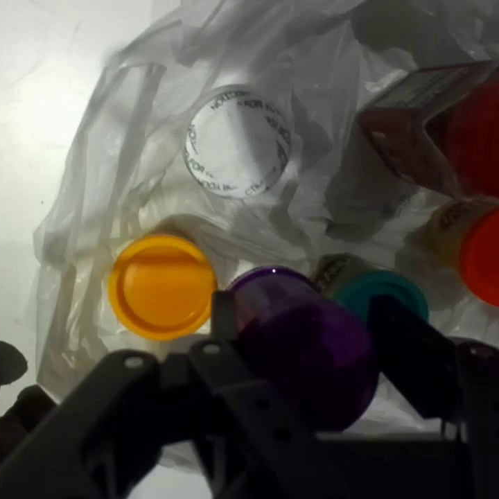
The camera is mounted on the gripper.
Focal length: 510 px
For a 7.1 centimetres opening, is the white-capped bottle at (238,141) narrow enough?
Yes

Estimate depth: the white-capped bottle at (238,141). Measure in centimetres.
18.9 centimetres

